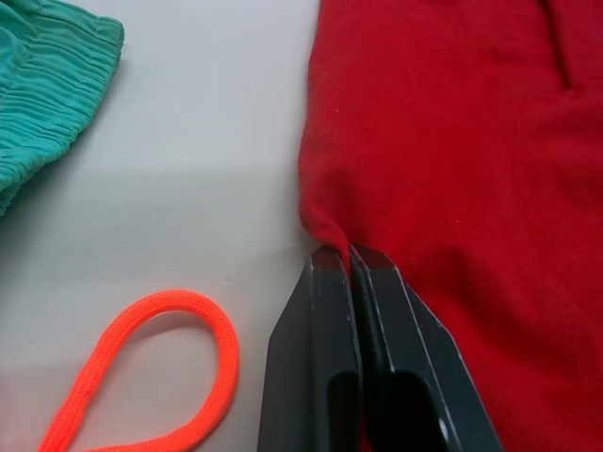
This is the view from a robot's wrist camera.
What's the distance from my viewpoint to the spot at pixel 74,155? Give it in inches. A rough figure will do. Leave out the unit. 5
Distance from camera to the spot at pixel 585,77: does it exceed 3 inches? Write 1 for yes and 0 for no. 1
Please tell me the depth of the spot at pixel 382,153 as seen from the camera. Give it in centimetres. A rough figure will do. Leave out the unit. 11
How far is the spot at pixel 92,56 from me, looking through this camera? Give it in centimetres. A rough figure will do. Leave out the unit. 13
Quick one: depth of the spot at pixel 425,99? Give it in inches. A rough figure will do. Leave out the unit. 5
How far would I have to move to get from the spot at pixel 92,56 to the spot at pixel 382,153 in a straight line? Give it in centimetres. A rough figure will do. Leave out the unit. 11
